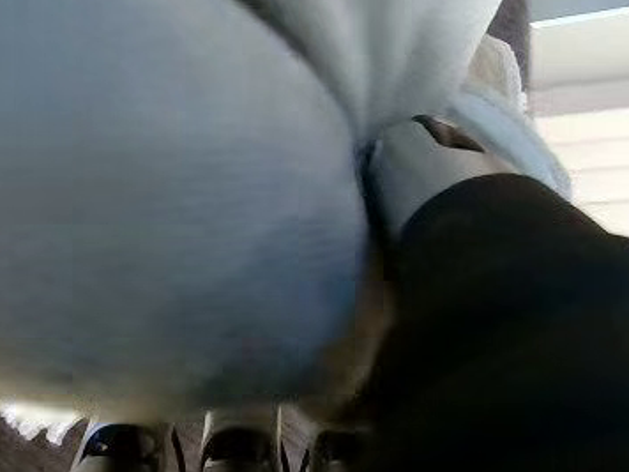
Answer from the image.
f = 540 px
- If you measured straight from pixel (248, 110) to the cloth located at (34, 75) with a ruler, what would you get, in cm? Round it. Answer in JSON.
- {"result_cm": 3}
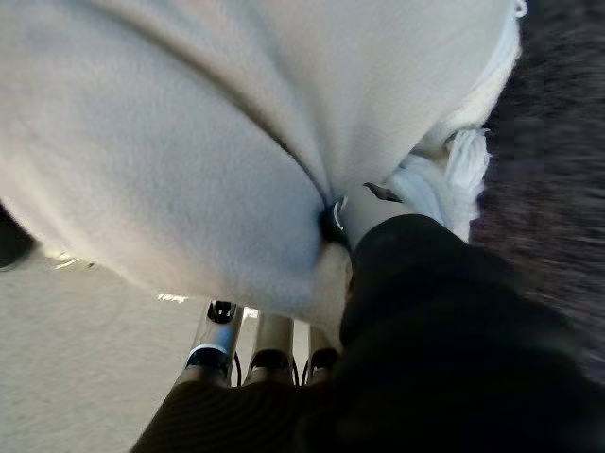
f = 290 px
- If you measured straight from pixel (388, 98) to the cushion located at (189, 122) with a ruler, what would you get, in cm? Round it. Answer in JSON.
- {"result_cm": 6}
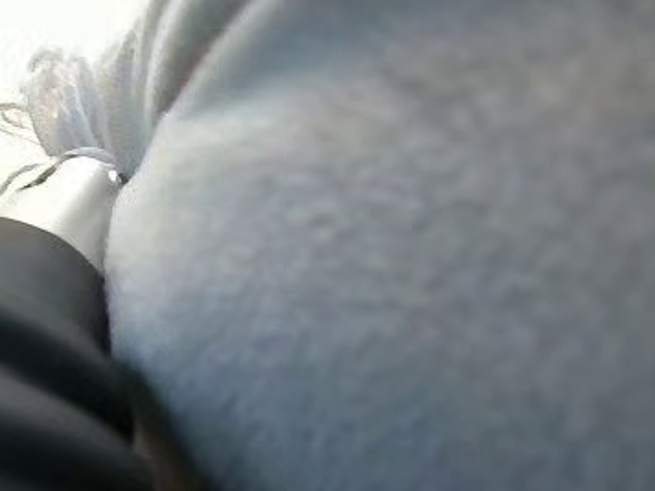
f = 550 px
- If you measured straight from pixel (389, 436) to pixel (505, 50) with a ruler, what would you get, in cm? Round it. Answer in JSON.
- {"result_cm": 4}
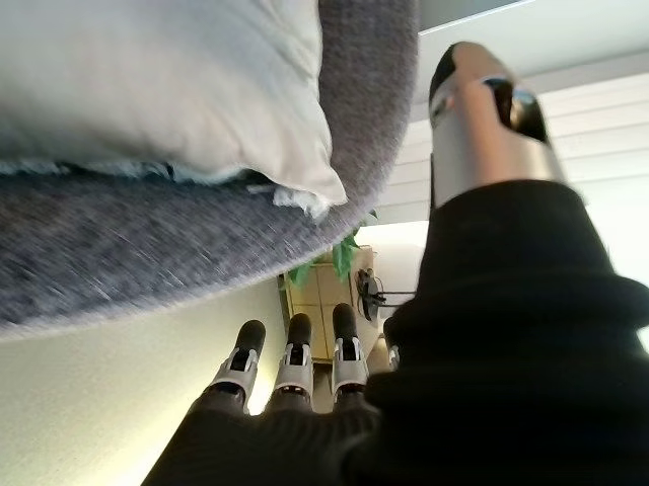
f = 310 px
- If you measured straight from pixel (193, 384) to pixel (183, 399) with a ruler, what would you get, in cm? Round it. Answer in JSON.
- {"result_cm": 5}
